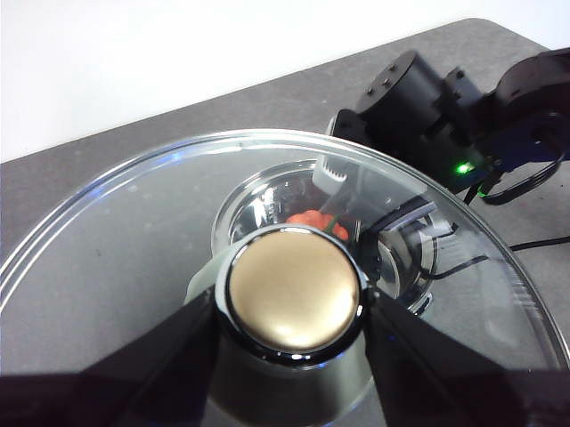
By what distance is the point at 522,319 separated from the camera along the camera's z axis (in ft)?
0.593

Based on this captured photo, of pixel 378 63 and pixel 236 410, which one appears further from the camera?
pixel 378 63

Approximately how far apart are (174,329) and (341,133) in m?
0.225

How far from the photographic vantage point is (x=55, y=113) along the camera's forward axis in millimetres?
722

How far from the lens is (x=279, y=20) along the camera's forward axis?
33.13 inches

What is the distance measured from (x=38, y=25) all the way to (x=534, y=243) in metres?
0.809

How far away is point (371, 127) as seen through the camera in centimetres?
30.5

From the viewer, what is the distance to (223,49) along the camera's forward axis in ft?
2.686

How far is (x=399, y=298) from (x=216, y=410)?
0.167m

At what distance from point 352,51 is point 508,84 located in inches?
30.40

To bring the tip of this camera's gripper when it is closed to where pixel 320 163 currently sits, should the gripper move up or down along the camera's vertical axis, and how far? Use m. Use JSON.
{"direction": "up", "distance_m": 0.054}

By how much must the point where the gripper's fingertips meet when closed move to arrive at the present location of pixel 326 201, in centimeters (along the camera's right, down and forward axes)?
(2.0, -3.4, 9.4)

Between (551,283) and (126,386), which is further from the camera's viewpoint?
(551,283)

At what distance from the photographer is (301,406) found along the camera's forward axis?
11.2 cm

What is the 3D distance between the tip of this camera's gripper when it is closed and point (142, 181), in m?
0.101

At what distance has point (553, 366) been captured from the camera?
163 mm

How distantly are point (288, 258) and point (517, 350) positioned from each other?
0.430 ft

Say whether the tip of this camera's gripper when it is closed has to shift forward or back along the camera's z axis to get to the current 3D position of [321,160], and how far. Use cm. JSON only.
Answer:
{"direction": "forward", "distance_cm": 7.8}

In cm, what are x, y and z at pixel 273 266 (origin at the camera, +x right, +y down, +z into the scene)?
(-0.5, 1.5, 11.3)

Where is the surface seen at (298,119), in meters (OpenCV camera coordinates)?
(0.015, -0.191, 0.817)

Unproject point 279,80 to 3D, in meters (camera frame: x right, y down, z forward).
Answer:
(-0.028, -0.308, 0.930)

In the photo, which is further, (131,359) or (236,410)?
(236,410)

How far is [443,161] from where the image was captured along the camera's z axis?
30.2 cm

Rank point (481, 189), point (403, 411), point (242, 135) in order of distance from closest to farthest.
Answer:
1. point (403, 411)
2. point (242, 135)
3. point (481, 189)

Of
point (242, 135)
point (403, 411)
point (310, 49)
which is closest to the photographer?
point (403, 411)

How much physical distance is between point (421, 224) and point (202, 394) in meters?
0.158

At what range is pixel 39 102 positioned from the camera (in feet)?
2.280
